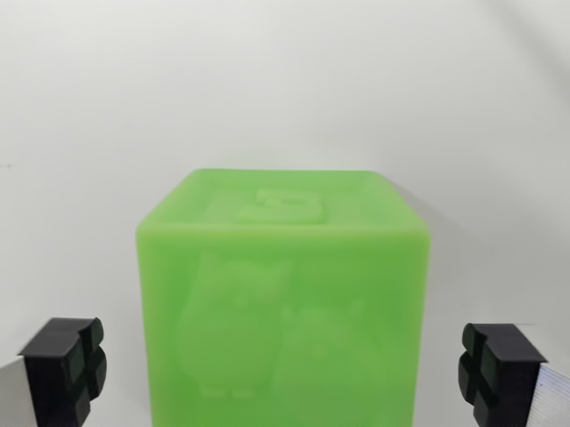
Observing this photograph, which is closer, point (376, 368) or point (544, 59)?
point (376, 368)

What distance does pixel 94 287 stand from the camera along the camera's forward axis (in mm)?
145

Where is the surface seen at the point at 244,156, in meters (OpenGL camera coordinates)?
(-0.014, 0.017, -0.133)

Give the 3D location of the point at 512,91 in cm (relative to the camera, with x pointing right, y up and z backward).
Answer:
(6.2, 3.5, -12.8)

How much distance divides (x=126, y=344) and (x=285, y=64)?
4.06 inches

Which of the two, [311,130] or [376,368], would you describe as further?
[311,130]

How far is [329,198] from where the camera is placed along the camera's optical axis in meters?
0.11

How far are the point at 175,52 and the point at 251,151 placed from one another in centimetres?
3.4

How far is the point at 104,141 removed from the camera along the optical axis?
13.2cm

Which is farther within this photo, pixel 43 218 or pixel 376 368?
pixel 43 218

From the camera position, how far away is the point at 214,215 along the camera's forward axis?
0.10m

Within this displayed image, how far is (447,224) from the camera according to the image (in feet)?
0.46

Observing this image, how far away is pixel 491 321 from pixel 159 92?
125 millimetres

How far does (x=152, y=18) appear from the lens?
123mm

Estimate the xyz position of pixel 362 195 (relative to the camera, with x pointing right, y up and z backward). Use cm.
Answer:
(1.8, 0.5, -11.2)

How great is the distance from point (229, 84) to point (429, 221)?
7.2 cm

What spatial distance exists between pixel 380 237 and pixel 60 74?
10.1 centimetres

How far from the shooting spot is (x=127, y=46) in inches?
4.92

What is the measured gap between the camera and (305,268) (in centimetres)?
8.7

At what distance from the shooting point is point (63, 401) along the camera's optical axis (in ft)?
0.29

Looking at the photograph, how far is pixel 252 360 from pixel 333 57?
8.3 centimetres
